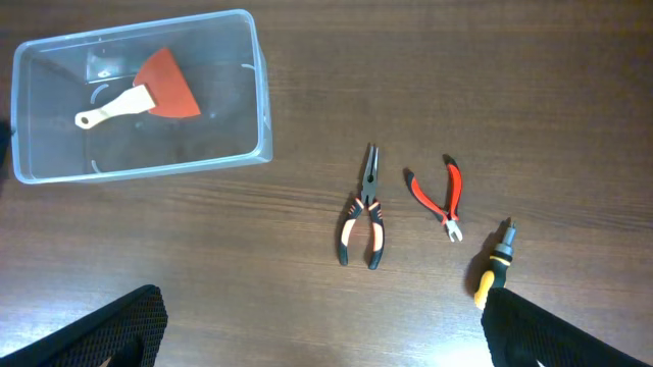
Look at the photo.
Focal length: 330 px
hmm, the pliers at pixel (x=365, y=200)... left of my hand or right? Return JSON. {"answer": "right"}
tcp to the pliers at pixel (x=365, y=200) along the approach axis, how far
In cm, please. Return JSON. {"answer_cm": 33.6}
